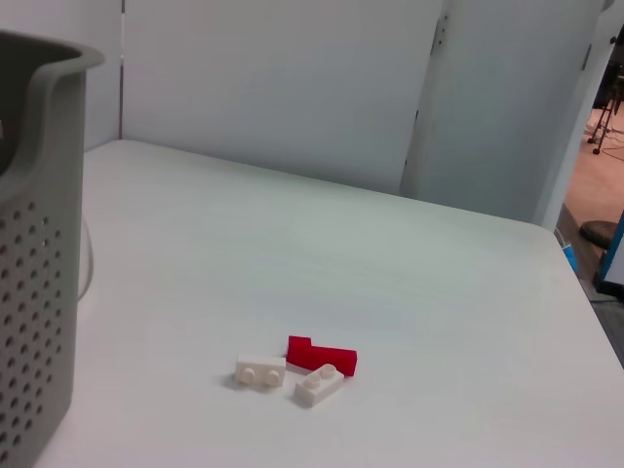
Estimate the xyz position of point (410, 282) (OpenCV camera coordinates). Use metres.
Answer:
(0.098, 0.041, 0.552)

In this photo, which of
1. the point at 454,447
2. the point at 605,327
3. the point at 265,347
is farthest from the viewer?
the point at 605,327

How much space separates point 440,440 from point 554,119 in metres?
0.571

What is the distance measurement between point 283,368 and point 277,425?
0.040 meters

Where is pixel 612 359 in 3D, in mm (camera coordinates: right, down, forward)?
(246, 97, 480)

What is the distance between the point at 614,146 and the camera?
16.013 ft

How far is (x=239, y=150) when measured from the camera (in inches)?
32.32

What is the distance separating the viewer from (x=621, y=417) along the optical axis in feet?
1.341

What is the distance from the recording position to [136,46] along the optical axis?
77.5cm

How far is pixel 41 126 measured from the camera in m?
0.219

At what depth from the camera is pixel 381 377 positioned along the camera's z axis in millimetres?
408

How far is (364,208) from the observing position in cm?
72.4

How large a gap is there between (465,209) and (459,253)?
23.1 cm

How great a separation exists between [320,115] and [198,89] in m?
0.165

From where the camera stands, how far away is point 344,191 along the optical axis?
76.7 cm

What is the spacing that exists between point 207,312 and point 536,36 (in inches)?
22.25

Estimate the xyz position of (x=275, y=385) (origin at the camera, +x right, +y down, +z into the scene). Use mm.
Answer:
(-19, 94, 379)

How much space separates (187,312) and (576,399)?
0.286m

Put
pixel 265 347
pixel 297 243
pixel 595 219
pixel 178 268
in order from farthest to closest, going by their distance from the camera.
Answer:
pixel 595 219 > pixel 297 243 > pixel 178 268 > pixel 265 347

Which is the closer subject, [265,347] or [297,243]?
[265,347]

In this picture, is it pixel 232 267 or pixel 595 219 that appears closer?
pixel 232 267

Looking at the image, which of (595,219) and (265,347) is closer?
(265,347)

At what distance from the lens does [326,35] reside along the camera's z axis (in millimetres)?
752
